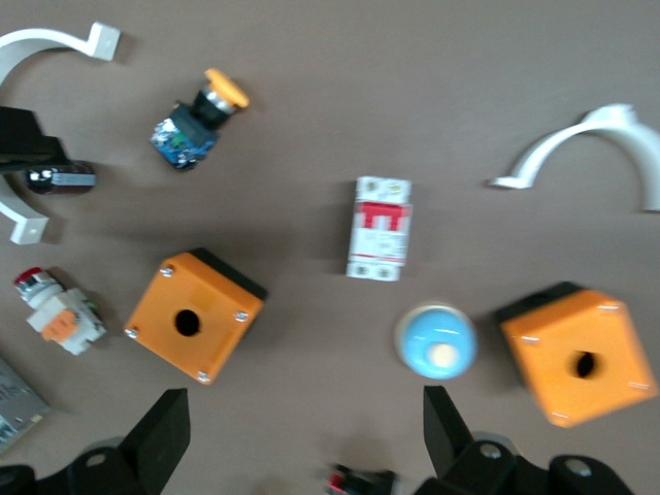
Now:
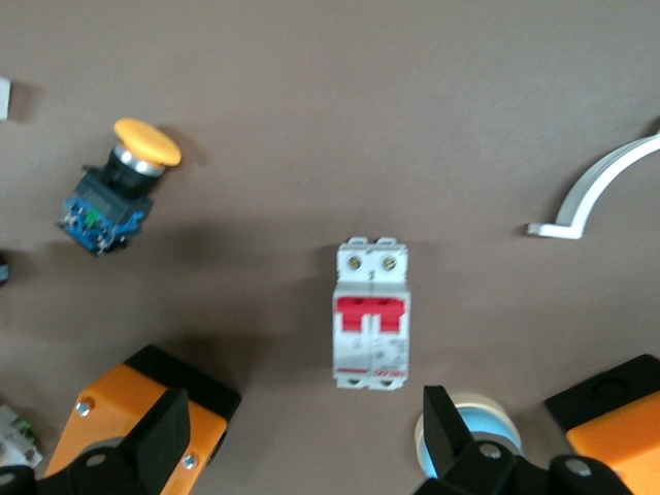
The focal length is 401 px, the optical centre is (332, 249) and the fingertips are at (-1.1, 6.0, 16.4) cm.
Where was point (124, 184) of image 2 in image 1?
[206, 116]
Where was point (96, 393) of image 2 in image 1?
[175, 262]
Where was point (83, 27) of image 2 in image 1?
out of view
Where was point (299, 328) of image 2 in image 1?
[320, 242]
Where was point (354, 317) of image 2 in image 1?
[369, 217]
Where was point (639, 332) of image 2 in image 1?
[561, 265]
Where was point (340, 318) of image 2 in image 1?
[359, 217]
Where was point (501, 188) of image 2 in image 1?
[475, 151]
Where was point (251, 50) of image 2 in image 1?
[307, 31]
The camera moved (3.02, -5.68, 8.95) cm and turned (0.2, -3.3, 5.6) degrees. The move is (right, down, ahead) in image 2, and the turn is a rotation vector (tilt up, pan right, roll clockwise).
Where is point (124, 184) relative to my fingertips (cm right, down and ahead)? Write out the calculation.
Match in image 1: (206, 116)
Lens distortion: small
With the camera's turn undone = (206, 116) rotated by (-0.2, 3.3, -5.6) degrees = (219, 131)
Parallax in x = 219 - 124 = 95 px
Pixels from centre = 219 - 332 = -113 px
Depth = (focal length * move right - pixels from centre * move ahead) / parallax = (401 * 3.02 - (-113) * 8.95) / 95 = (1211.02 - (-1011.35)) / 95 = 2222.37 / 95 = 23.4 cm
Right of the camera: about -12.3 cm
Down from the camera: about -3.8 cm
From the fingertips = (right, down, depth) - fingertips = (-12.3, -3.8, 23.4) - (-1.1, 6.0, 16.4) = (-11.2, -9.8, 7.0) cm
Between the fingers? no
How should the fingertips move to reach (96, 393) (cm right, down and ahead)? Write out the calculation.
Match in image 1: (175, 262)
Lens distortion: small
With the camera's turn undone = (175, 262) rotated by (-0.2, 3.3, -5.6) degrees = (203, 277)
Parallax in y = 277 - 393 = -116 px
Pixels from centre = 277 - 249 = 28 px
Depth = (focal length * move down - pixels from centre * move ahead) / parallax = (401 * (-5.68) - 28 * 8.95) / (-116) = (-2277.68 - 250.6) / (-116) = -2528.28 / (-116) = 21.8 cm
Right of the camera: about -13.0 cm
Down from the camera: about 8.0 cm
From the fingertips = (right, down, depth) - fingertips = (-13.0, 8.0, 21.8) - (-1.1, 6.0, 16.4) = (-11.9, 2.0, 5.4) cm
Between the fingers? no
